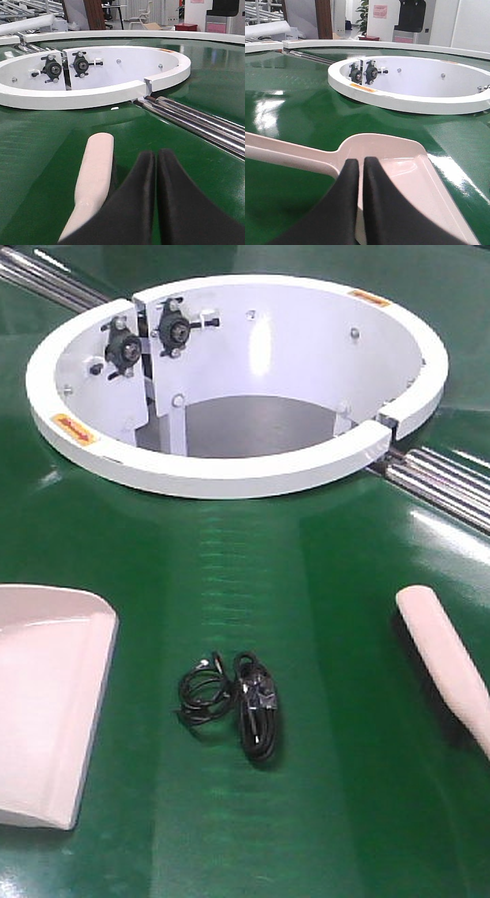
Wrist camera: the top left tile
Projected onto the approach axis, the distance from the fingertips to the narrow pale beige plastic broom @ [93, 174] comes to 0.16 metres.
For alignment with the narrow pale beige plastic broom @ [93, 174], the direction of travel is left.
